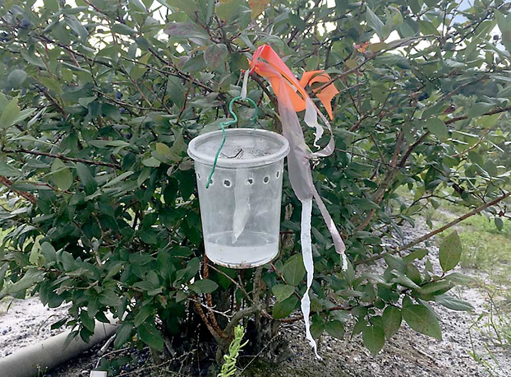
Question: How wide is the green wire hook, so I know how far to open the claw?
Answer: Approximately 3.9 centimetres.

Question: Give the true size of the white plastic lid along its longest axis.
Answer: close to 12.1 centimetres

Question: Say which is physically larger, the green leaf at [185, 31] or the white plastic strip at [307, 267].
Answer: the white plastic strip

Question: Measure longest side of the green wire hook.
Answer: Around 11.5 centimetres, longest side.

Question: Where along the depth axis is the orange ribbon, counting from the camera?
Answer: Around 86.9 centimetres.

